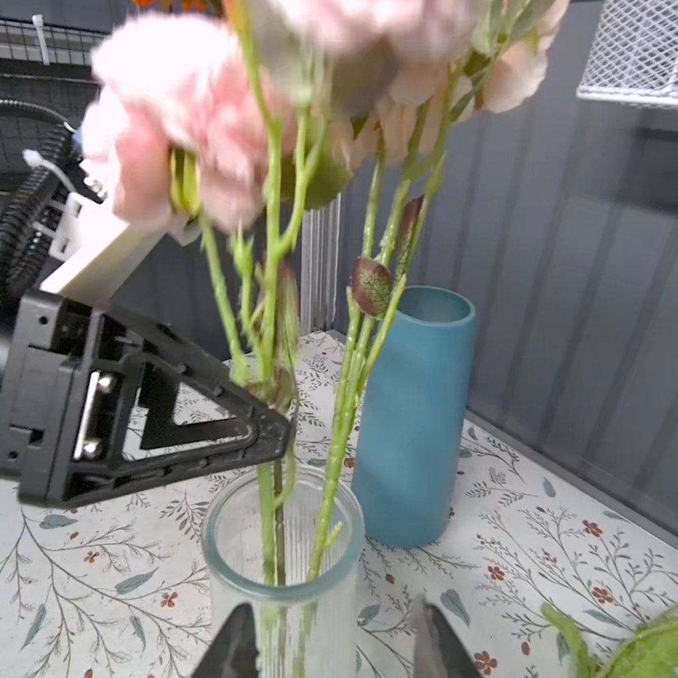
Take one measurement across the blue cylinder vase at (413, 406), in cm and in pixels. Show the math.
True size ≈ 21.9 cm
Edge pixels: (394, 545), (431, 287)
Size in the image = √((431 - 394)² + (545 - 287)²) = 261 px
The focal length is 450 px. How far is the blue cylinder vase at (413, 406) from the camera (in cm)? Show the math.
Distance = focal length · true size / size in the image = 450 · 21.9 / 261 = 37.8 cm
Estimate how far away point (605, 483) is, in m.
0.53
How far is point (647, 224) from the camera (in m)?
0.43
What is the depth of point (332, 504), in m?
0.20
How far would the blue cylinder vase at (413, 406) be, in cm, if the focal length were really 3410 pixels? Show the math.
Distance = focal length · true size / size in the image = 3410 · 21.9 / 261 = 286.1 cm
